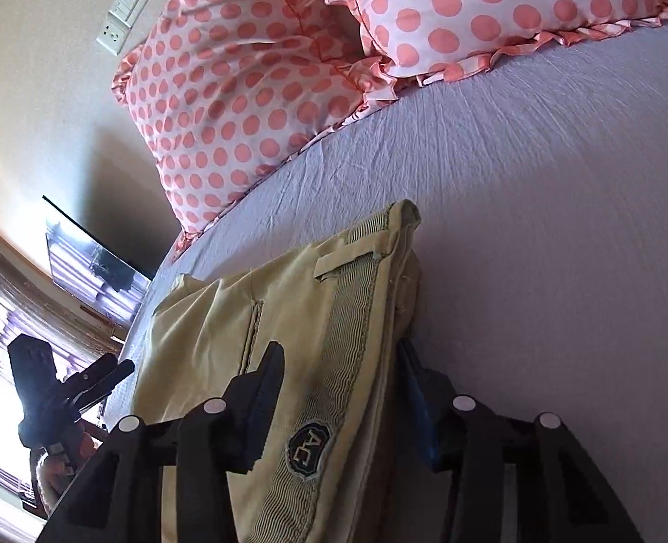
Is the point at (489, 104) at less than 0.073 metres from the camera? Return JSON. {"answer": false}
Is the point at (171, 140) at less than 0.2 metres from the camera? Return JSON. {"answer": false}
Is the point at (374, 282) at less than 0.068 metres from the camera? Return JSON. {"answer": false}
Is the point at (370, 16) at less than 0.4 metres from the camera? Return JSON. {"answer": true}
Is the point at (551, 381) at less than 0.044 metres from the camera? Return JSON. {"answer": false}
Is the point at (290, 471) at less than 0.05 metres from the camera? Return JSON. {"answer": false}
